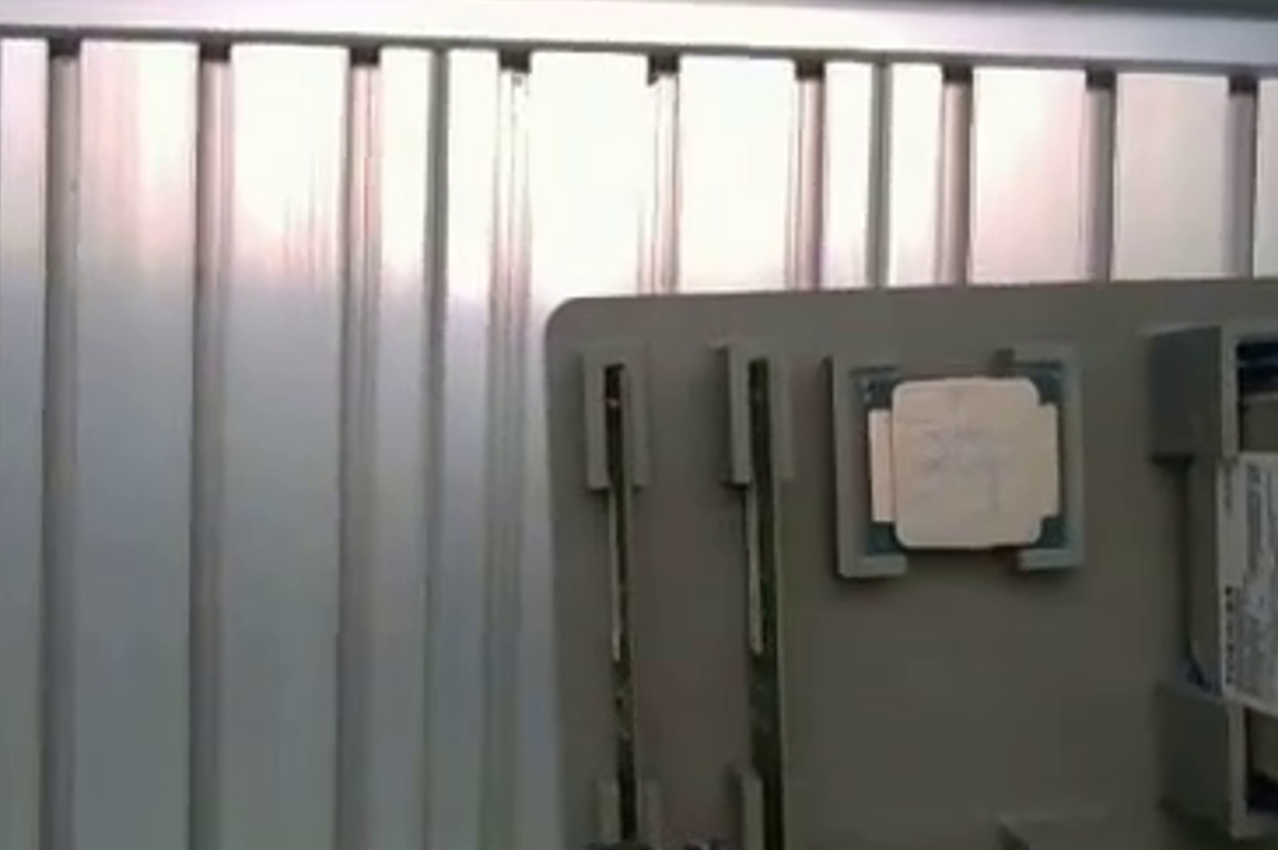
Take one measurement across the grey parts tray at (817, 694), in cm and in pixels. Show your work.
Physical size: about 16.7 cm
Edge pixels: (559, 664), (1182, 645)
Apparent size = sqrt((1182 - 559)^2 + (664 - 645)^2) = 623 px
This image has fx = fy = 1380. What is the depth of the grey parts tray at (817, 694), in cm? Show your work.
Distance from the camera = focal length * physical size / apparent size = 1380 * 16.7 / 623 = 37.0 cm
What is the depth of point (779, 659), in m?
0.344
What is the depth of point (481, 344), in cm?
37.2
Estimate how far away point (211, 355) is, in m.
0.372
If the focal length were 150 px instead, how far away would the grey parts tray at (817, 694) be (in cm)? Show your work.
Distance from the camera = focal length * physical size / apparent size = 150 * 16.7 / 623 = 4.0 cm
